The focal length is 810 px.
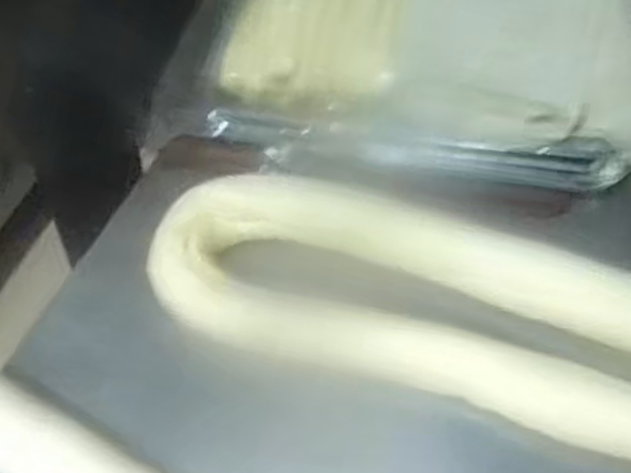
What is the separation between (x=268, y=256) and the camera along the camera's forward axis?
69.3 cm

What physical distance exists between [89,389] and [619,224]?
0.469 metres

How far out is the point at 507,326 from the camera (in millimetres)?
655

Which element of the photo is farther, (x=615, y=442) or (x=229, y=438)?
(x=229, y=438)

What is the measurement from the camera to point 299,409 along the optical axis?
2.186ft

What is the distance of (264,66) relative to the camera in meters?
0.702

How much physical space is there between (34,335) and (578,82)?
0.491 meters

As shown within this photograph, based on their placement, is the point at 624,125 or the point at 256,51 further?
the point at 256,51

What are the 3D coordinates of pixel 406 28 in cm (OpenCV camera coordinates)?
(7.8, -17.6, 67.1)

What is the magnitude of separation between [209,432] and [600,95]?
0.415 meters

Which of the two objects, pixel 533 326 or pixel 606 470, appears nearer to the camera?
pixel 606 470

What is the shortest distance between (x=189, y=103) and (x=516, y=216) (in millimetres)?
305

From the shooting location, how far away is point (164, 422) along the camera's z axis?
67.0 centimetres

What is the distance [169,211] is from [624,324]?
38.5 cm

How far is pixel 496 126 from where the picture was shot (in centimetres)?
64.8

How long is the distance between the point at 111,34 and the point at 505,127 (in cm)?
52.5

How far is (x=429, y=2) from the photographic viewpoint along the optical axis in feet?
2.211

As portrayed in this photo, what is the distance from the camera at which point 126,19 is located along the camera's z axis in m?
0.969

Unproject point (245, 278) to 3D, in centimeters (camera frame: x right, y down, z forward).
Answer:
(-5.7, 3.4, 68.5)

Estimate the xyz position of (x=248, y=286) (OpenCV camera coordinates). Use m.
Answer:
(-0.055, 0.041, 0.684)

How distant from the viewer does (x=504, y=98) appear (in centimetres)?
64.1
